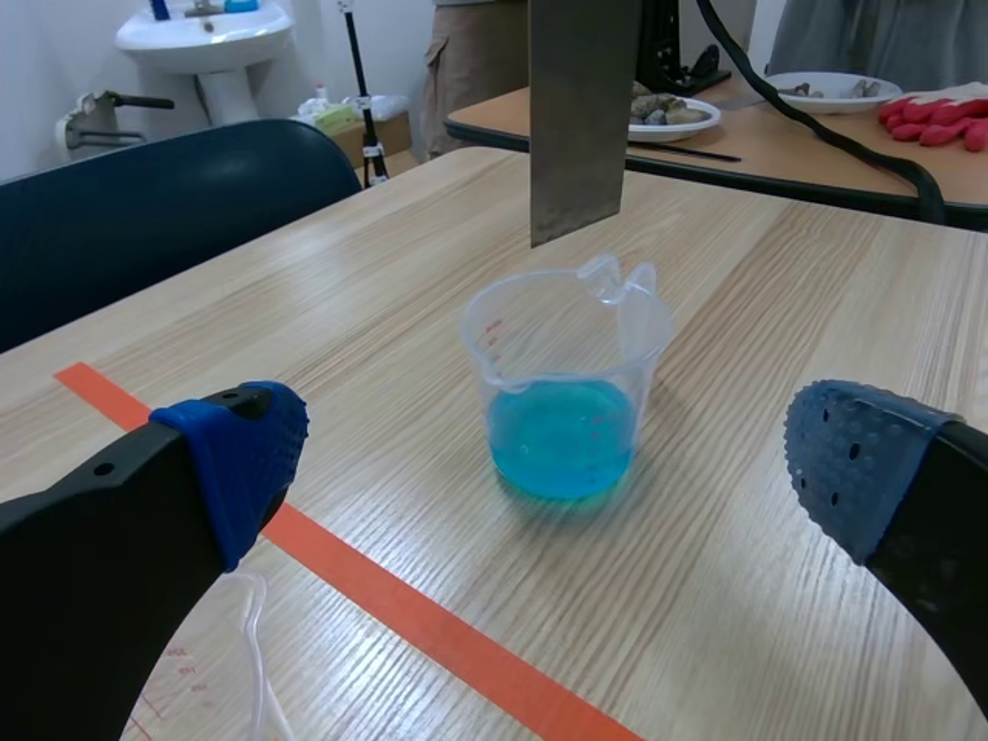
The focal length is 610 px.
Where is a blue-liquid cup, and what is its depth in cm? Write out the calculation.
Location: (567, 343)
Edges: (553, 270), (606, 487)
Size in the image = √((606 - 553)² + (487 - 270)²) = 223 px
Real size ≈ 11.1 cm
Depth = focal length × real size / size in the image = 610 × 11.1 / 223 = 30.4 cm
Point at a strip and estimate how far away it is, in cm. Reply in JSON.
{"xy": [527, 693], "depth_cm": 22.6}
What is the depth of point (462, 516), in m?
0.296
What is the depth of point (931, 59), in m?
0.889
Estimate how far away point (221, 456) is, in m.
0.089
